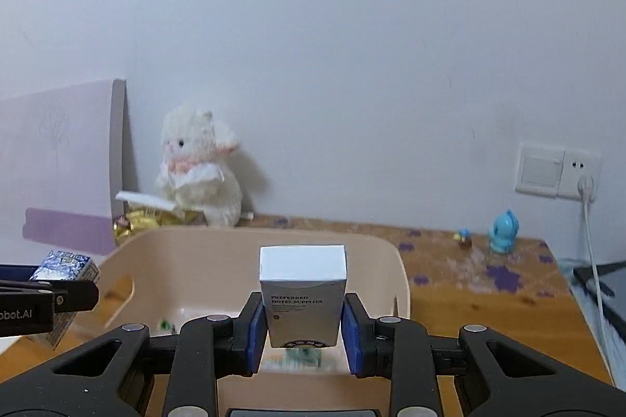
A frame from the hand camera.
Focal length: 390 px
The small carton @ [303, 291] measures 2.7 centimeters across.
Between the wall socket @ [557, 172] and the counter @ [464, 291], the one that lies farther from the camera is the wall socket.
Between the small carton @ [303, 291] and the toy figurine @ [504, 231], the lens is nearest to the small carton.
